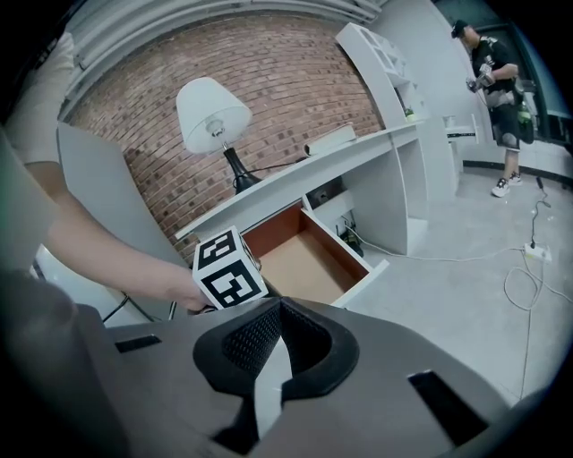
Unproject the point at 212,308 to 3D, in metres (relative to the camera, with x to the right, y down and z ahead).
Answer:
(-0.110, 0.119, 0.175)

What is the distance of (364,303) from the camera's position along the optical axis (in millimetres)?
607

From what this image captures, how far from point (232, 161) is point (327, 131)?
92.8 centimetres

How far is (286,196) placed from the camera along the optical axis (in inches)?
14.64

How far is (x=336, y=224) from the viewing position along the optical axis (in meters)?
1.001

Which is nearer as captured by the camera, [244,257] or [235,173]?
[244,257]

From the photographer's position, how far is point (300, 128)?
0.841m

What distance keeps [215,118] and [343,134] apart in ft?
1.124

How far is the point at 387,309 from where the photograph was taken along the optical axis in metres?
0.524

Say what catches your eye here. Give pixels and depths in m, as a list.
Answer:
- open drawer (309, 255): 0.418 m

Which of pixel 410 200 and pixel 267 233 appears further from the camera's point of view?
pixel 410 200

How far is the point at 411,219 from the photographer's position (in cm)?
78.0

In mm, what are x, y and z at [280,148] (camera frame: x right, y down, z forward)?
(-31, -550, 842)

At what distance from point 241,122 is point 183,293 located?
0.459m

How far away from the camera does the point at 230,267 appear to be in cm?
13.3

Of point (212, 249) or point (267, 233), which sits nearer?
point (212, 249)

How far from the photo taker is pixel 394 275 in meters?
0.642

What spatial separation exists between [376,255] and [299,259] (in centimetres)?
72.0
